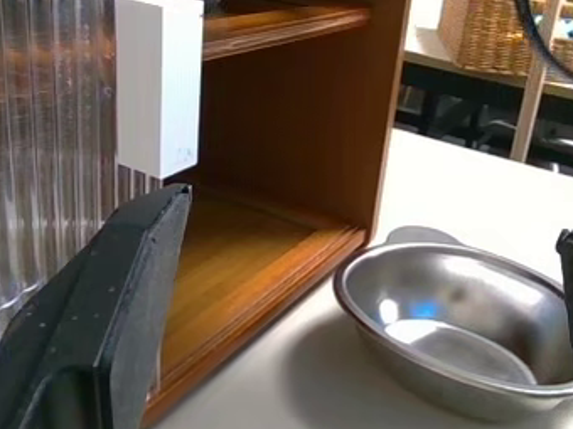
### Of the point at (22, 355) and the point at (524, 396), which has the smaller depth? Use a full sentence.
Of the point at (22, 355) and the point at (524, 396), the lower depth value goes to the point at (22, 355).

### Of the point at (395, 249) and the point at (425, 377), which has the smaller depth? Use a full sentence.
Of the point at (395, 249) and the point at (425, 377), the lower depth value goes to the point at (425, 377).

### Of the point at (98, 401) and the point at (321, 352), which has the smaller depth? Use a full sentence.
Of the point at (98, 401) and the point at (321, 352), the lower depth value goes to the point at (98, 401).

### is the point at (198, 362) further away than 80 centimeters from cam
Yes or no?
No.

### If I drew a straight line from the point at (22, 355) to the point at (524, 396), how long would it be? Use a full sentence.
distance from the point at (22, 355) to the point at (524, 396) is roughly 29.2 centimeters

